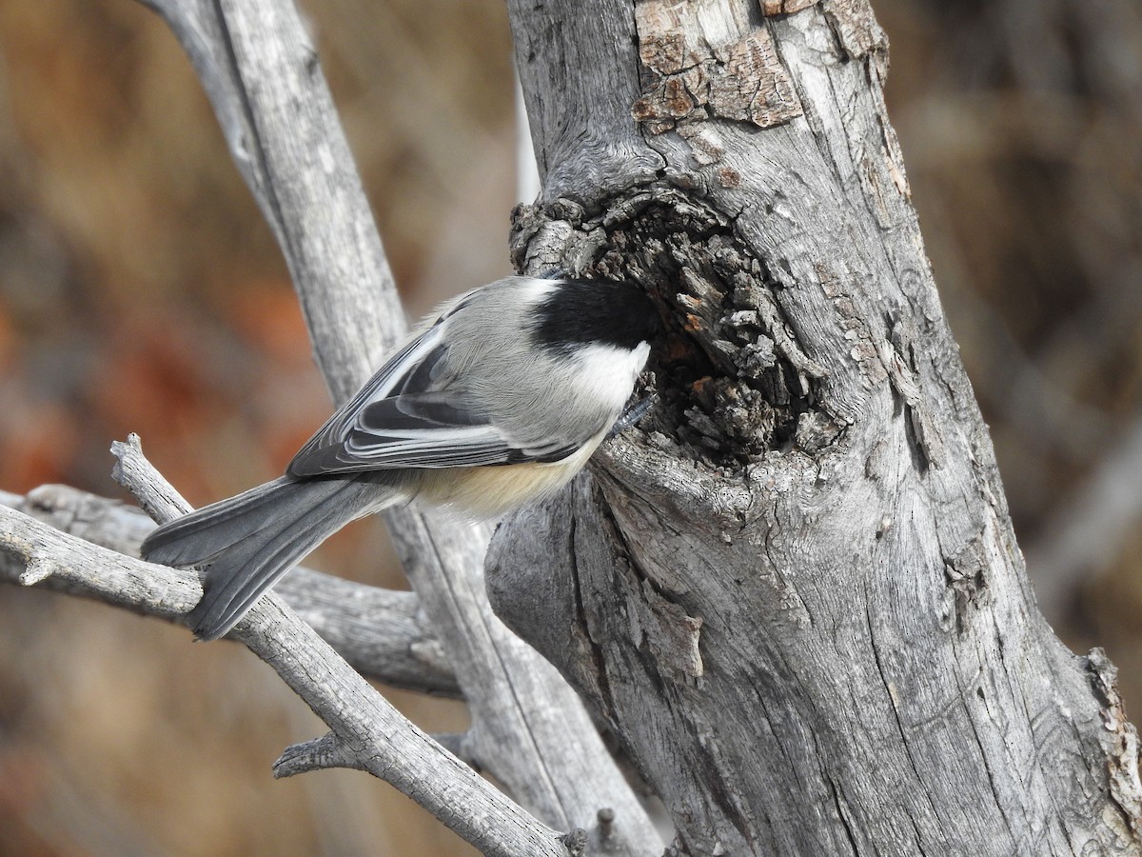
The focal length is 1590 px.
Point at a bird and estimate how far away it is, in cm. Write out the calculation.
Position in the image: (433, 432)
Opposite edges: (149, 560), (652, 304)
Apparent size = √((652 − 149)² + (560 − 304)²) = 564 px
True size ≈ 12.1 cm
Depth = focal length × true size / apparent size = 1590 × 12.1 / 564 = 34.1 cm
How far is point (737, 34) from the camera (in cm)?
29.5
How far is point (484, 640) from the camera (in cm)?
40.9
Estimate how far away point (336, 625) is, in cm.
42.7
